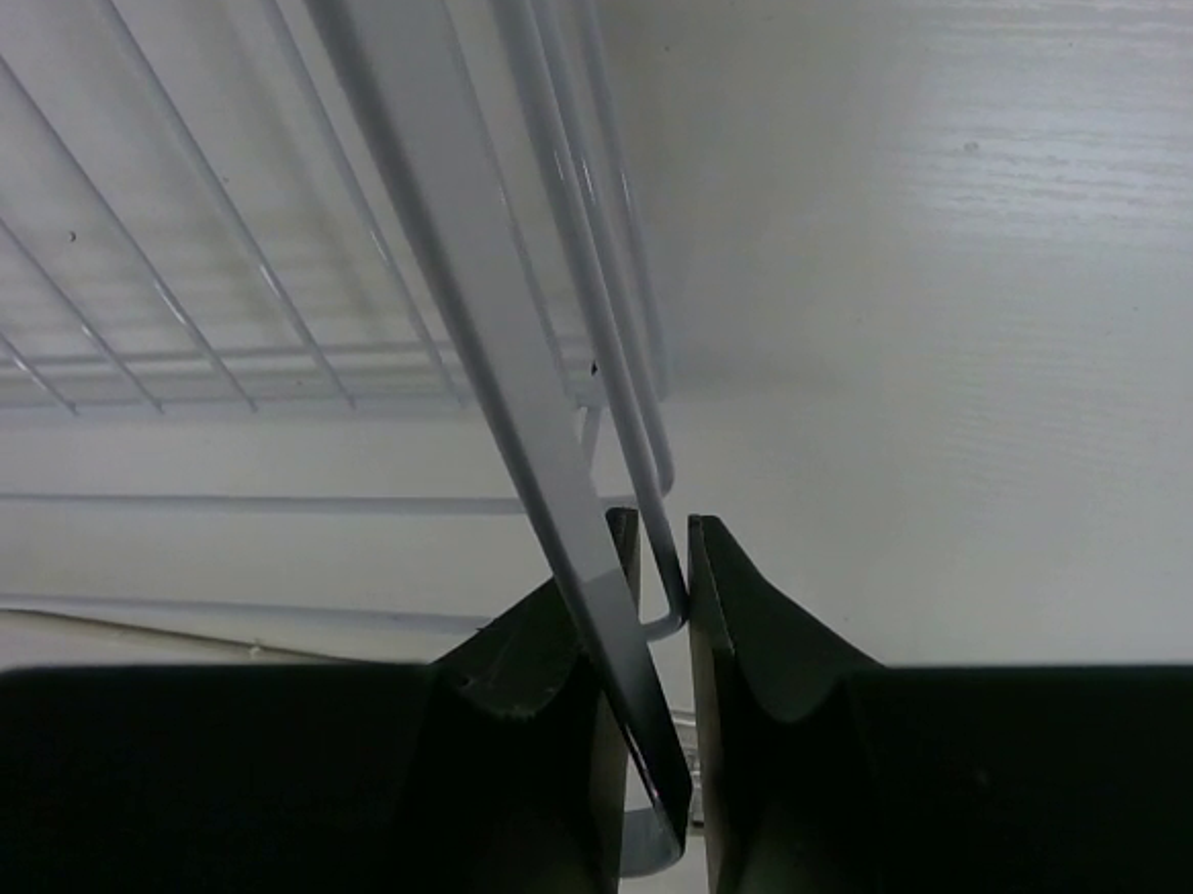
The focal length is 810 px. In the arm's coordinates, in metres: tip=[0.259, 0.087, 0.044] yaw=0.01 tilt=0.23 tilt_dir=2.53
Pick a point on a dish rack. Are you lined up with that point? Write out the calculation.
Dish rack: pixel (129, 320)
Going straight down, the gripper lands at: (703, 335)
Gap right in the picture ~ -0.163 m
Gap up in the picture ~ -0.015 m
Picture right, in the arm's axes = (cos(yaw), sin(yaw)) = (cos(0.01), sin(0.01)) = (1.000, 0.010)
Picture up, in the arm's axes = (-sin(yaw), cos(yaw)) = (-0.010, 1.000)
Move = gap right * picture right + gap up * picture up = -0.163 * (1.000, 0.010) + (-0.015) * (-0.010, 1.000) = (-0.163, -0.017) m
New position = tip + move = (0.259, 0.087) + (-0.163, -0.017) = (0.096, 0.070) m
Length of the move = sqrt((-0.163)**2 + (-0.017)**2) = 0.164 m
Lined up (within 0.02 m)? 0.164 >= 0.02, so no
